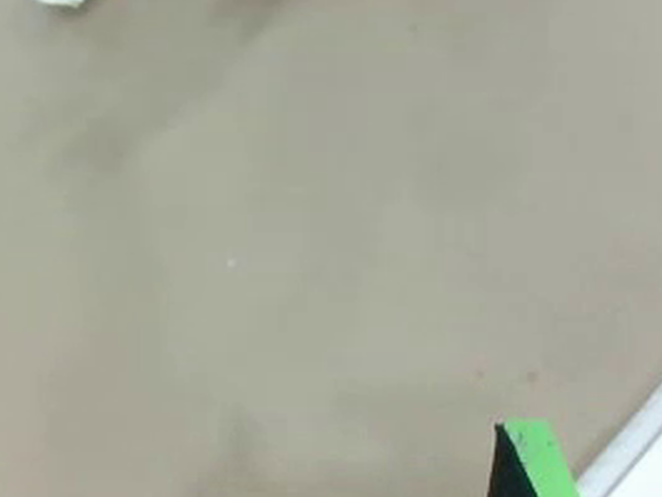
what is distance of the surface at (370, 388) to the camera
(in inches)
=> ~17.4 in
Depth of the surface at (370, 283) from the viewer, in inches?
=> ~17.9 in
Give me the range from the camera to the surface at (116, 63). (in inches)
=> ~19.0 in
How far apart, point to point, are the surface at (21, 166) and the surface at (370, 283), in inches?
=> ~7.8 in
